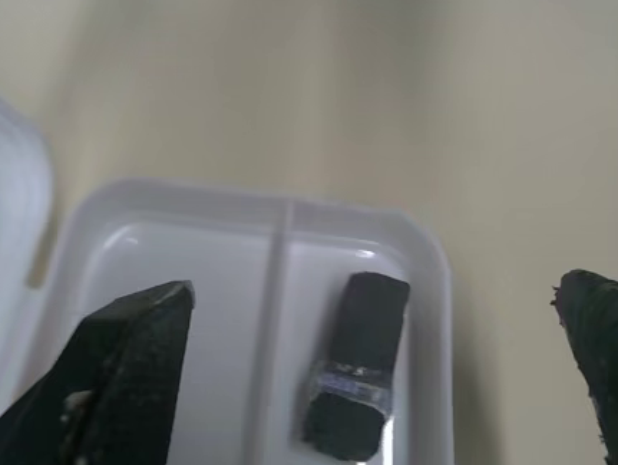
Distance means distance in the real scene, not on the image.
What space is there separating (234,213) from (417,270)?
51mm

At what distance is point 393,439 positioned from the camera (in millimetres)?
129

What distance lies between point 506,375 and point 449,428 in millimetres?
22

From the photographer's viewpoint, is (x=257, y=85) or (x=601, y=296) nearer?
(x=601, y=296)

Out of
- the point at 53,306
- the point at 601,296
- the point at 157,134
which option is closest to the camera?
the point at 601,296

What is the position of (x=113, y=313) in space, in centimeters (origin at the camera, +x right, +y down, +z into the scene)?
(-2.8, 1.2, 8.2)

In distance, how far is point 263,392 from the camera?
13.2 centimetres

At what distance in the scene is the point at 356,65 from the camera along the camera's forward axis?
184mm

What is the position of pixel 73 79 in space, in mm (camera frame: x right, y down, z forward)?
(-70, -46, 172)

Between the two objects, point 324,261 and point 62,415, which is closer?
point 62,415

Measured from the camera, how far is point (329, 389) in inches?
4.77

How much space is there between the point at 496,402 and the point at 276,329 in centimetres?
5.7

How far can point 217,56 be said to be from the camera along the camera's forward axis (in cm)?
18.1

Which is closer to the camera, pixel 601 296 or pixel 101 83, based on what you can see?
pixel 601 296

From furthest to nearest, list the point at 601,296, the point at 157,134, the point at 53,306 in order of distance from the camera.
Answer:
1. the point at 157,134
2. the point at 53,306
3. the point at 601,296

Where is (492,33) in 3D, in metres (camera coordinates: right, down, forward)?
(0.064, -0.070, 0.197)

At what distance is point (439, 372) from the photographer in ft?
0.441

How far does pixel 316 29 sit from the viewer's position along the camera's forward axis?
190 millimetres

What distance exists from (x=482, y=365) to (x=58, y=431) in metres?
0.105

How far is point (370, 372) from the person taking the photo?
0.124m

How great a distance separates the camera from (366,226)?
15.1cm

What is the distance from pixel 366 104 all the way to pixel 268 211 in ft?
0.166
